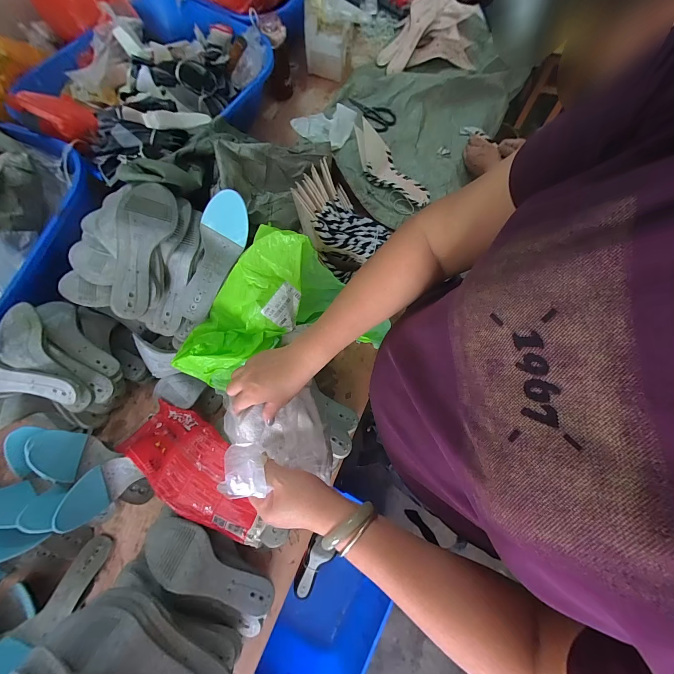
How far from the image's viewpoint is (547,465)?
0.489 ft

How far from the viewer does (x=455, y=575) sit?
30.2cm

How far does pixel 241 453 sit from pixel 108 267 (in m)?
0.47

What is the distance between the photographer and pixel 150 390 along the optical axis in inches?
27.59

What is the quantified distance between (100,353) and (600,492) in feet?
2.50

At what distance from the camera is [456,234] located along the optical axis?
0.30 m

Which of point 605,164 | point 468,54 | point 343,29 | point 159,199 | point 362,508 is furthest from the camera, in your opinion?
point 468,54

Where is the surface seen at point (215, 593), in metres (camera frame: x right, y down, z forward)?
(-0.199, 0.420, 0.491)

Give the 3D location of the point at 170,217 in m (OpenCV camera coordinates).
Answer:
(-0.292, -0.210, 0.528)

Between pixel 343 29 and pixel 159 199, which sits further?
pixel 343 29

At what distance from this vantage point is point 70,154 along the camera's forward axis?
0.68m

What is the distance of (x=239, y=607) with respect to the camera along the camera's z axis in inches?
19.76

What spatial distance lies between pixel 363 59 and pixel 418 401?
127.7 cm

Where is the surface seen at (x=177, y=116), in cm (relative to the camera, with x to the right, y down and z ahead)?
(-37.2, -51.4, 70.1)

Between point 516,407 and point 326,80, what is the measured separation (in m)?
1.23

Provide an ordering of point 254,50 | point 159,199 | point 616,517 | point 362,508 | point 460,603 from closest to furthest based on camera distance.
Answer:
point 616,517, point 460,603, point 362,508, point 159,199, point 254,50

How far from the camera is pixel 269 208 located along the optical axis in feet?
2.22

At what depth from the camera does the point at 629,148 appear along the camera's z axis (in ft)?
0.52

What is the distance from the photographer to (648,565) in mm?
121

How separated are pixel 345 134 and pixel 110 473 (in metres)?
1.02

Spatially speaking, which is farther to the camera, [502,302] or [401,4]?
[401,4]

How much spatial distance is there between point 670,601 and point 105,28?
1384 mm

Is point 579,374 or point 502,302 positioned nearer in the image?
point 579,374
